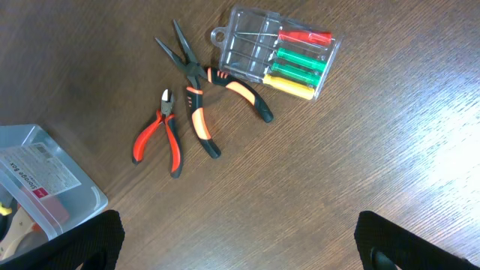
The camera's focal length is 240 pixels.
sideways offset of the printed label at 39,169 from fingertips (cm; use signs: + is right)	-25
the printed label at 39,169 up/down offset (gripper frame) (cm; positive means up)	-10
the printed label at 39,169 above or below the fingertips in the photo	above
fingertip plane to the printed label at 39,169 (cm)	18
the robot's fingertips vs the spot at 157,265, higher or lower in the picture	higher
